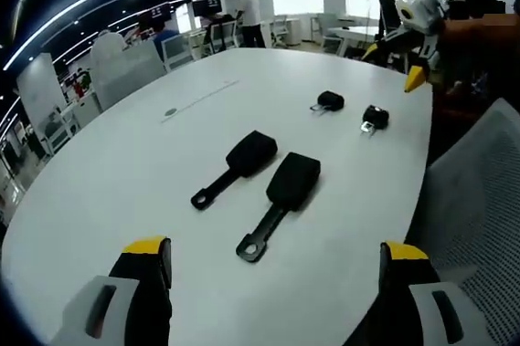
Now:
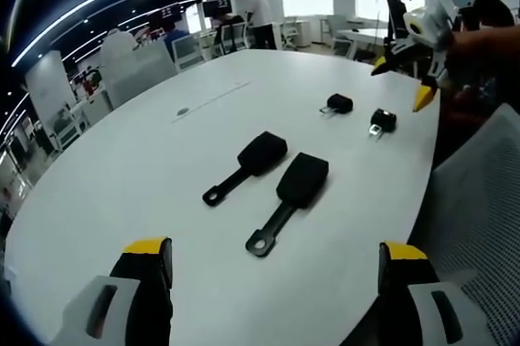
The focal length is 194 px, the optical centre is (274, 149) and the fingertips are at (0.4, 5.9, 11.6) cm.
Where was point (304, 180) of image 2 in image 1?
[295, 181]
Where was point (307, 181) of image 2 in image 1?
[298, 181]
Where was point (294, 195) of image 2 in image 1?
[285, 197]
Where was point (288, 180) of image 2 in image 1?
[278, 181]
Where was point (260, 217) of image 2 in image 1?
[251, 221]
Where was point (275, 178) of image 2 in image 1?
[265, 179]
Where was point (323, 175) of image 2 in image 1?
[315, 175]
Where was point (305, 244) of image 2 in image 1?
[298, 247]
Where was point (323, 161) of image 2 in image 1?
[314, 160]
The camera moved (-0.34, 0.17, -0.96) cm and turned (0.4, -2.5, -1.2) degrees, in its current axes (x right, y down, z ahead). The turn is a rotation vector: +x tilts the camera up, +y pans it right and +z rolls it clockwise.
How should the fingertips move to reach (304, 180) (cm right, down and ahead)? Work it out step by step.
Same point in image 1: (295, 181)
Lens distortion: small
With the camera's turn undone = (295, 181) rotated by (-0.4, 2.5, 1.2) degrees = (303, 183)
Parallax in y = 183 - 180 = 3 px, too small to triangulate
Depth by eye: about 24.5 cm
Right of the camera = (x - centre x) * depth / focal length = (304 - 274) * 24.5 / 194 = 3.8 cm
Down from the camera = (y - centre y) * depth / focal length = (180 - 149) * 24.5 / 194 = 3.9 cm
From the fingertips = (right, down, depth) - fingertips = (3.8, 3.9, 24.5) - (0.4, 5.9, 11.6) = (3.4, -2.0, 12.9) cm
Would the fingertips close on that exact spot? no
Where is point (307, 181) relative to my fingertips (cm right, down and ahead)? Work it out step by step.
Same point in image 1: (298, 181)
Lens distortion: small
With the camera's turn undone = (298, 181) rotated by (-0.4, 2.5, 1.2) degrees = (306, 183)
Parallax in y = 183 - 181 = 2 px, too small to triangulate
Depth by eye: about 24.4 cm
Right of the camera: about 4.3 cm
Down from the camera: about 4.1 cm
From the fingertips = (right, down, depth) - fingertips = (4.3, 4.1, 24.4) - (0.4, 5.9, 11.6) = (3.9, -1.8, 12.8) cm
Would the fingertips close on that exact spot? no
